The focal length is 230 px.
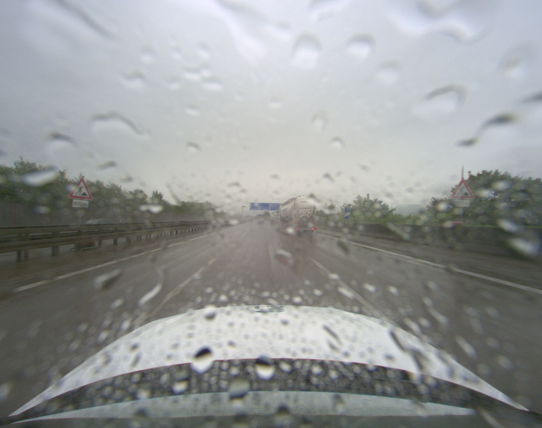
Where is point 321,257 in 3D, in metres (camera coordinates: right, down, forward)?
(4.52, 3.91, 21.07)

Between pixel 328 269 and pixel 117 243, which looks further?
pixel 117 243

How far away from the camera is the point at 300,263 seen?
21.1 meters

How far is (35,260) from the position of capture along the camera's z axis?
26.7 ft

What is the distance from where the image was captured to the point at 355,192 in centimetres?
2851

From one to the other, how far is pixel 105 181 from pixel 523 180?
2734cm

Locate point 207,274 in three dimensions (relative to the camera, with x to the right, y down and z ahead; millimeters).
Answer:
(-1759, 1648, 6283)

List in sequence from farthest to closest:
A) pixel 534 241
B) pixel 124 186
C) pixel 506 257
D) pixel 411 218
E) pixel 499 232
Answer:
1. pixel 411 218
2. pixel 124 186
3. pixel 499 232
4. pixel 506 257
5. pixel 534 241

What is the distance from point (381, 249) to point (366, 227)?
17390mm

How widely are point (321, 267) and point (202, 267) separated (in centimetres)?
375

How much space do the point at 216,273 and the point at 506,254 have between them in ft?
36.4

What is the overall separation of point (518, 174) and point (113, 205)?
1099 inches

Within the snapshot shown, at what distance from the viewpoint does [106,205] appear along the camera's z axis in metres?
11.1

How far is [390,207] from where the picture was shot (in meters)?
37.7

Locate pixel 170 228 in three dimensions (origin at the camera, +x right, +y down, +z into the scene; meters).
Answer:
(-8.76, 1.22, 19.62)

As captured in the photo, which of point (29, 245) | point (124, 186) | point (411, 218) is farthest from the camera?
point (411, 218)

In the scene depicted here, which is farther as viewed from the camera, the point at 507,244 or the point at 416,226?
the point at 416,226

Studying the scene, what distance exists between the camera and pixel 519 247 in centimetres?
910

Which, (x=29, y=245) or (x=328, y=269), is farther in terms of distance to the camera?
(x=29, y=245)

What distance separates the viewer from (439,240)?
12888 millimetres

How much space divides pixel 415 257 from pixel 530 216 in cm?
1592

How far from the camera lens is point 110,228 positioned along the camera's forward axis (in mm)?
11092

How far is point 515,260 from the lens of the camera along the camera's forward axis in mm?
8739
